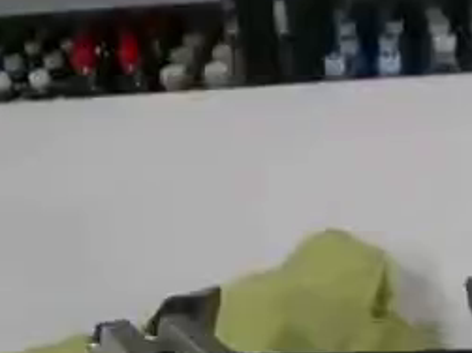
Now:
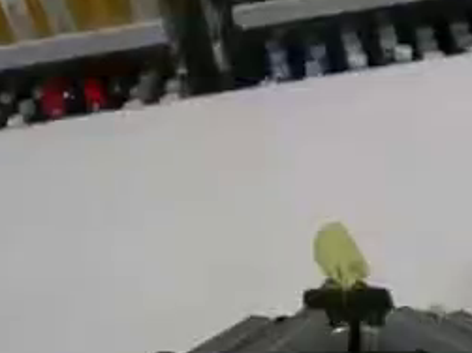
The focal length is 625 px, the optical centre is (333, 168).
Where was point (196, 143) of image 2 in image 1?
[250, 163]
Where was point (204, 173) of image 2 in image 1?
[260, 220]
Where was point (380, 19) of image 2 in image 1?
out of view
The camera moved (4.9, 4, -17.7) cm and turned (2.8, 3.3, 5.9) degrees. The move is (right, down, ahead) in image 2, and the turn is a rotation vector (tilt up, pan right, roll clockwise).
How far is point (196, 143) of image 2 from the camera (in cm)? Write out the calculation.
Same point in image 1: (250, 163)
Lens distortion: small
With the camera's turn undone = (250, 163) rotated by (-2.8, -3.3, -5.9) degrees = (214, 204)
Parallax in y = 204 − 143 = 61 px
Pixels from centre = 204 − 168 = 36 px
Depth = (focal length × move down − pixels from centre × move ahead) / parallax = (625 × 4 − 36 × (-17.7)) / 61 = (2500 − (-637.2)) / 61 = 3137.2 / 61 = 51.4 cm
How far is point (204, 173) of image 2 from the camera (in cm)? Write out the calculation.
Same point in image 1: (260, 220)
Lens distortion: small
With the camera's turn undone = (260, 220) rotated by (-2.8, -3.3, -5.9) degrees = (230, 261)
Parallax in y = 261 − 173 = 88 px
Pixels from centre = 261 − 168 = 93 px
Depth = (focal length × move down − pixels from centre × move ahead) / parallax = (625 × 4 − 93 × (-17.7)) / 88 = (2500 − (-1646.1)) / 88 = 4146.1 / 88 = 47.1 cm
